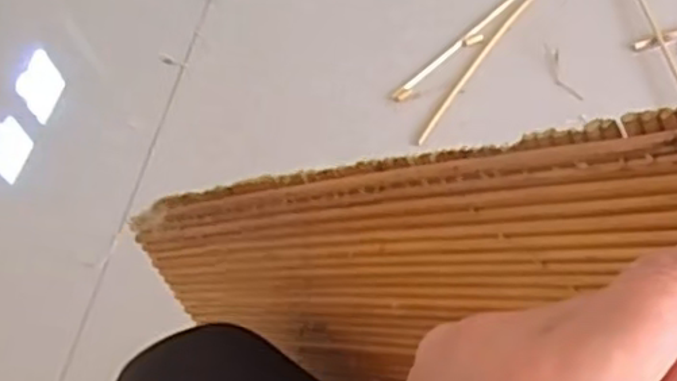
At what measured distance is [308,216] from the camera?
0.403 metres

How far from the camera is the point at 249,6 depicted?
3.831 ft

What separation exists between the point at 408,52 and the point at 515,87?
0.161 m

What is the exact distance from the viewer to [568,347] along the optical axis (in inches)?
6.54

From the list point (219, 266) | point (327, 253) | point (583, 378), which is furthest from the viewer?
point (219, 266)

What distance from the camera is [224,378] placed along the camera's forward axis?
0.448 meters

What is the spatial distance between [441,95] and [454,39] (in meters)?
0.102

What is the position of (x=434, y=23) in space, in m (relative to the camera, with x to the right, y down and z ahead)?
(0.137, -0.239, 1.108)

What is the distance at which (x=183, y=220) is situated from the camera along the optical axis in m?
0.510

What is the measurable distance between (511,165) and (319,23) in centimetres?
87.7

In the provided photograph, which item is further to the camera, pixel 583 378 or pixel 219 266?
pixel 219 266

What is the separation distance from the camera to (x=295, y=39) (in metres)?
1.107

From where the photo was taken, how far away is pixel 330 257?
41.3 centimetres

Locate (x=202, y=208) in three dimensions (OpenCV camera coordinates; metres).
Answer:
(-0.077, 0.010, 0.487)

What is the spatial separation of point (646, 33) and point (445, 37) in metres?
0.281

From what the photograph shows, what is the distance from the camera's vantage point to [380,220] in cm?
35.8

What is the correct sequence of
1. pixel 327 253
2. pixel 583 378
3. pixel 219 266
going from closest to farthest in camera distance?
pixel 583 378, pixel 327 253, pixel 219 266

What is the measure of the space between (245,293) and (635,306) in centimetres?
36.1

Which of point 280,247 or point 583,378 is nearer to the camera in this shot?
point 583,378

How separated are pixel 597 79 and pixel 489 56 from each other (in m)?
0.152

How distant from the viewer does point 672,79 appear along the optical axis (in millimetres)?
970

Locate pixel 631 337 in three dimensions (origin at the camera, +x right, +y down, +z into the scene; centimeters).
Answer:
(6.3, 3.2, 16.5)
